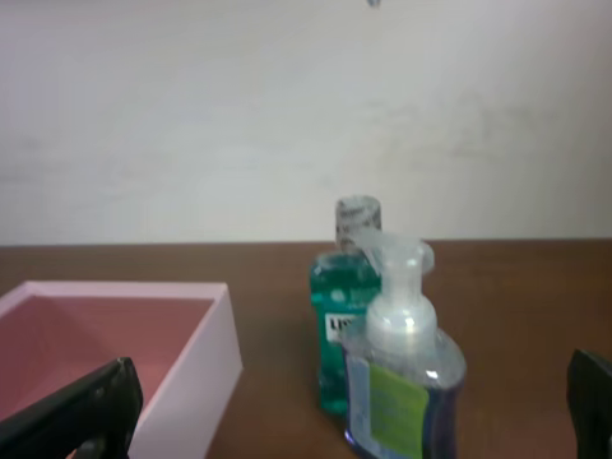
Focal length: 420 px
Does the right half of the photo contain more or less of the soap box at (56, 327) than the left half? less
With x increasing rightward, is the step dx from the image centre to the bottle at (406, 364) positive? yes
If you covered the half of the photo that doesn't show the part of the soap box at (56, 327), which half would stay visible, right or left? left
